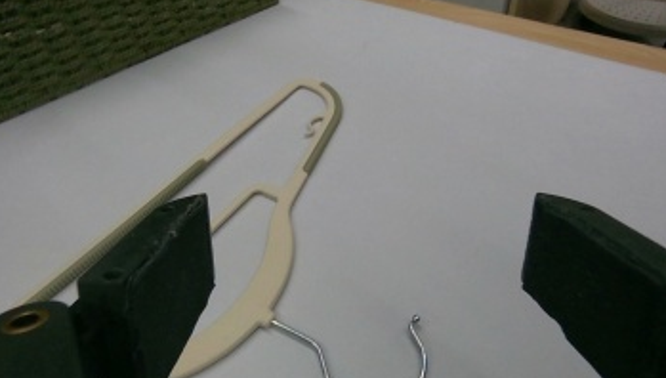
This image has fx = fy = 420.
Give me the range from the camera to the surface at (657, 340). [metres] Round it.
0.07

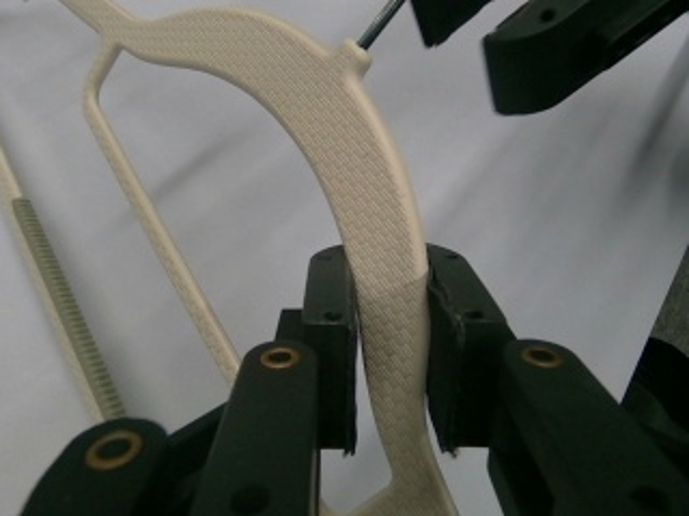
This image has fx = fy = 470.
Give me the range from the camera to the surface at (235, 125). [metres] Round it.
0.21

